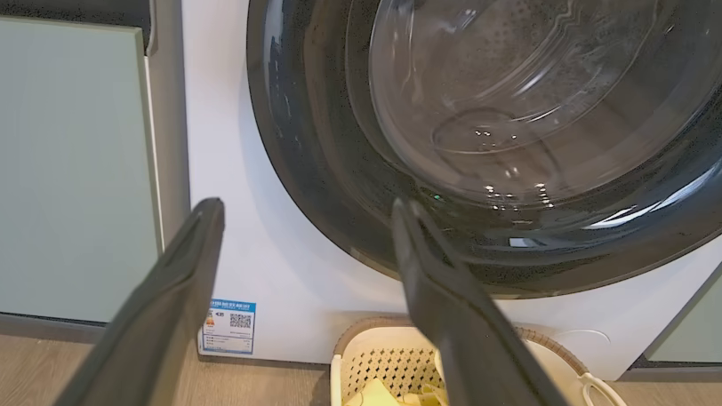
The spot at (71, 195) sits 0.407 m from the camera.
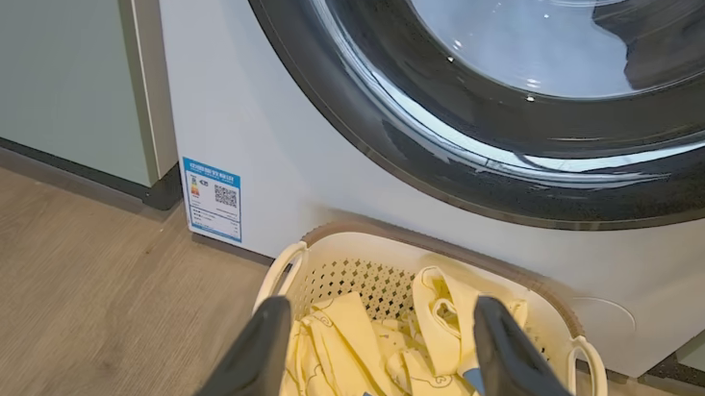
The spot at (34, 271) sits 0.582 m from the camera.
